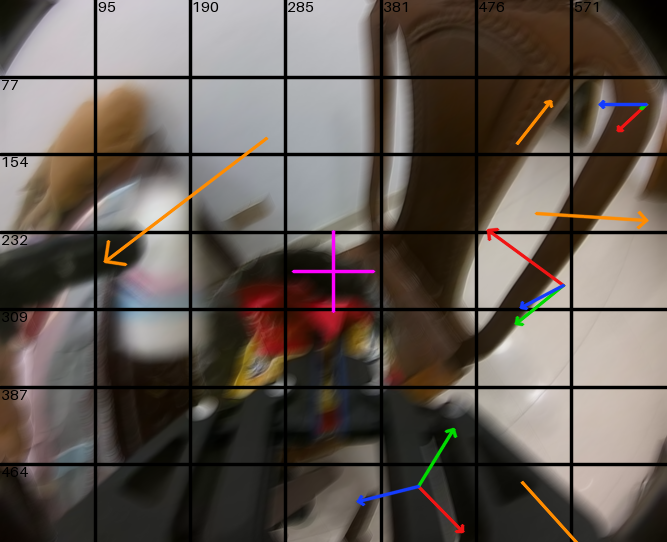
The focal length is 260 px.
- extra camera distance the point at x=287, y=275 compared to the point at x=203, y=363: 8.8 cm.
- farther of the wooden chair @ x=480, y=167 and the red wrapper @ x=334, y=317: The wooden chair.
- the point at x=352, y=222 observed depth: 129.4 cm.
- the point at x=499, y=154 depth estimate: 21.9 cm.
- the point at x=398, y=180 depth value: 122.8 cm.
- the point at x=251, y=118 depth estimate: 72.2 cm.
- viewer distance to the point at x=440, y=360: 46.5 cm.
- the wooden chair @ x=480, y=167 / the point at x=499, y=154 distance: 3.7 cm.
